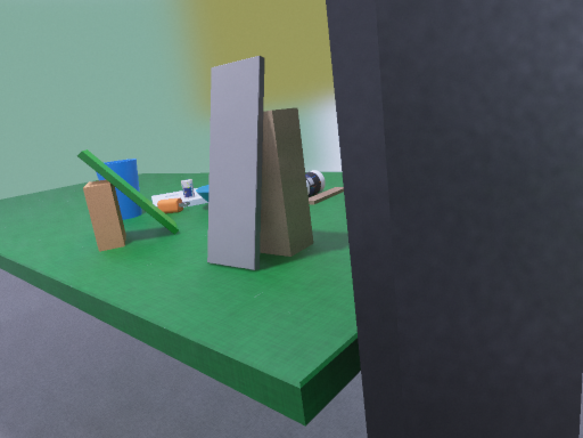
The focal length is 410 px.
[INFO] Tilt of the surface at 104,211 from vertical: 0 degrees
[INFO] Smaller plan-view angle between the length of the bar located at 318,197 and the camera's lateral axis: 53 degrees
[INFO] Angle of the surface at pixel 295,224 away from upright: 0 degrees
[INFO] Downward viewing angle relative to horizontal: 14 degrees
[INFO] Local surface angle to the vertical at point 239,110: 15 degrees
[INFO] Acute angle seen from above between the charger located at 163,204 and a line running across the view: 7 degrees
